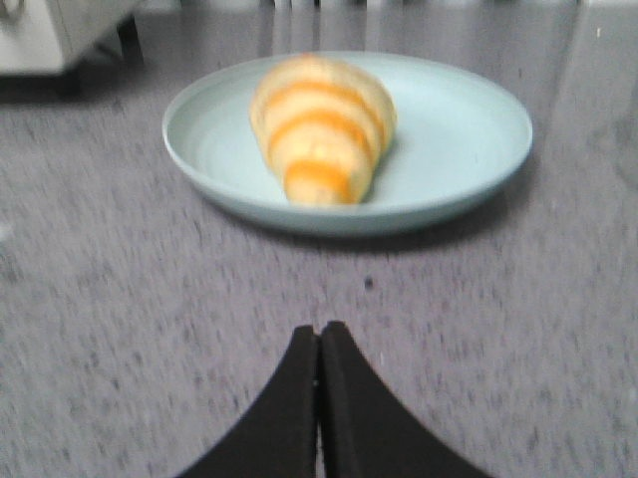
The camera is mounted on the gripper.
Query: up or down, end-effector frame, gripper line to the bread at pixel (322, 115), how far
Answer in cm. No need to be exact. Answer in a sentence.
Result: In the gripper frame, the vertical correction needed to align with the bread at pixel (322, 115) is 4 centimetres up.
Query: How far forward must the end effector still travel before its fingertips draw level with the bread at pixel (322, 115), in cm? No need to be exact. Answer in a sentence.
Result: The forward distance from the fingertips along the tool axis to the bread at pixel (322, 115) is 15 centimetres.
